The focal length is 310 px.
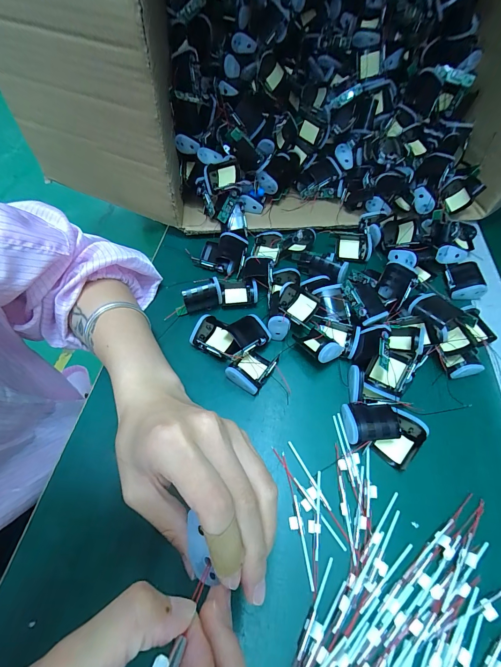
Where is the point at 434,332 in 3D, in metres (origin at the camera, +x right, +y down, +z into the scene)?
(0.187, -0.001, 0.312)

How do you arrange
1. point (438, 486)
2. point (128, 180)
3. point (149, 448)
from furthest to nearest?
point (128, 180), point (438, 486), point (149, 448)

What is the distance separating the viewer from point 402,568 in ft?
0.735

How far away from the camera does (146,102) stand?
288mm

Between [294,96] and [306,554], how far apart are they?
0.533 metres

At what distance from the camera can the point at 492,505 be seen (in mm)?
250

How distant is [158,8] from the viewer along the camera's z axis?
0.400 m

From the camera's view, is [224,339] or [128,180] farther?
[128,180]

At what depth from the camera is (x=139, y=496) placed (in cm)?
17.2

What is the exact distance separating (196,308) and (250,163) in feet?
0.740

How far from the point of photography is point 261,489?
0.166m

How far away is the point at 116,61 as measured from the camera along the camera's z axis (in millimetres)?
273

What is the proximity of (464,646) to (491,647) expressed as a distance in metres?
0.019

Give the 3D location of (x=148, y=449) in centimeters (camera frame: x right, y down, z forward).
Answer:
(-5.3, 6.0, 15.9)

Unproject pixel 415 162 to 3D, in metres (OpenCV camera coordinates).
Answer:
(0.230, -0.238, 0.427)

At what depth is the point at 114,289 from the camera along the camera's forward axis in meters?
0.304

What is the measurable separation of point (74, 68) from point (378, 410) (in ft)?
1.427

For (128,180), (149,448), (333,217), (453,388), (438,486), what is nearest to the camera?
(149,448)

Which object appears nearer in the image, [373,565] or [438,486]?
[373,565]

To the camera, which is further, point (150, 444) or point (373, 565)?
point (373, 565)

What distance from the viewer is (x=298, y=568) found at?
0.224 meters

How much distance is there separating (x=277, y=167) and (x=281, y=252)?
12.6cm

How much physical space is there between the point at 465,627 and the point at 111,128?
52.2 cm
